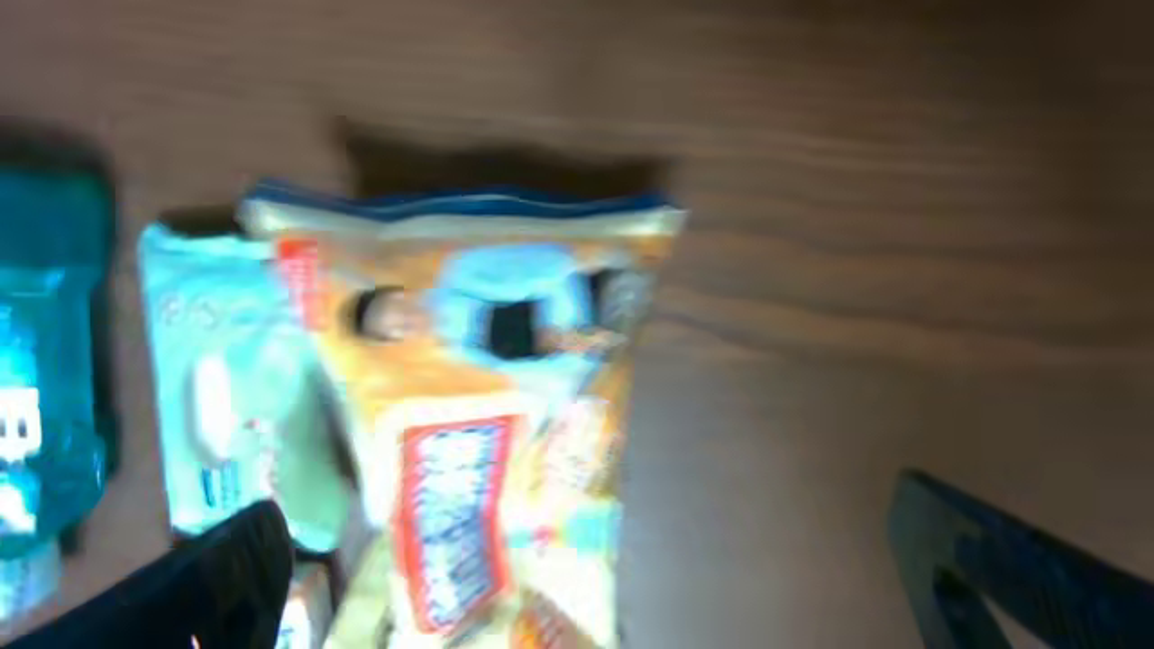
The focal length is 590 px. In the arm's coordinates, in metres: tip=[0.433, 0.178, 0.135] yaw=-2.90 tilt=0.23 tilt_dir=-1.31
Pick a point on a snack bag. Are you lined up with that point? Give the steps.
Snack bag: at (246, 442)
Going straight down, the gripper lands at: (574, 376)
Offset right in the picture ≈ -0.120 m
Offset up in the picture ≈ -0.032 m
Picture right, in the arm's axes = (cos(yaw), sin(yaw)) = (cos(-2.90), sin(-2.90)) = (-0.971, -0.239)
Picture up, in the arm's axes = (-sin(yaw), cos(yaw)) = (0.239, -0.971)
Move = offset right × picture right + offset up × picture up = -0.120 × (-0.971, -0.239) + (-0.032) × (0.239, -0.971) = (0.109, 0.060) m
New position = tip + move = (0.433, 0.178) + (0.109, 0.060) = (0.542, 0.238) m
Length of the move = √(0.109² + 0.060²) = 0.124 m
Lined up (within 0.02 m)? 0.124 ≥ 0.02, so no
